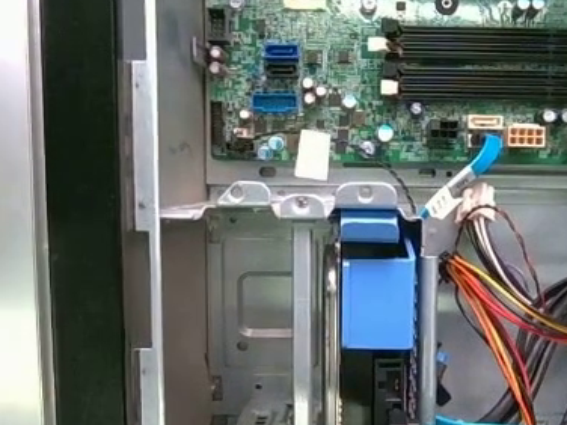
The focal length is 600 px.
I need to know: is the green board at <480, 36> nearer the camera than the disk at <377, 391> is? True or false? False
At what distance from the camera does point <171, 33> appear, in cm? It's 26.6 centimetres away.
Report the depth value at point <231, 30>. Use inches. It's 12.3 inches away.
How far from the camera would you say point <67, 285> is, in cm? I'd say 16.2 centimetres.
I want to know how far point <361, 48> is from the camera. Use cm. Its depth is about 30.5 centimetres.
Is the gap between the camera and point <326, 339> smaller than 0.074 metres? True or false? False
